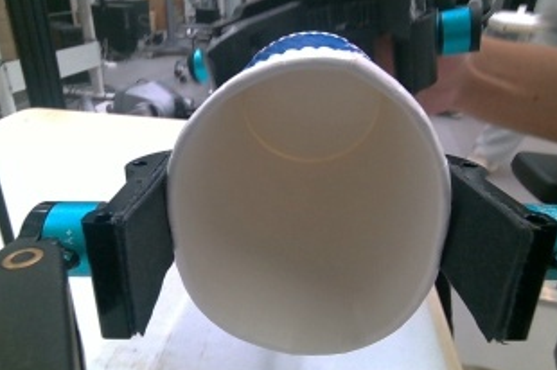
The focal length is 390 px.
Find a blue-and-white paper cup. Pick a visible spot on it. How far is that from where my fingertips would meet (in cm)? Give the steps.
Where the fingertips would meet: at (297, 199), depth ~ 11.4 cm
Blue-and-white paper cup: at (297, 223), depth ~ 9.4 cm
Ahead = object depth - fingertip depth = 9.4 - 11.4 = -2.0 cm
Right of the fingertips ~ -0.2 cm
Down from the fingertips ~ 0.5 cm
Straight-line distance = sqrt(ahead**2 + right**2 + down**2) = sqrt((-2.0)**2 + (-0.2)**2 + 0.5**2) = 2.1 cm
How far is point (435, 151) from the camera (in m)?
0.077
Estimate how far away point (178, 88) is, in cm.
299.7
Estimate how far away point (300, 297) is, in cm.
9.4
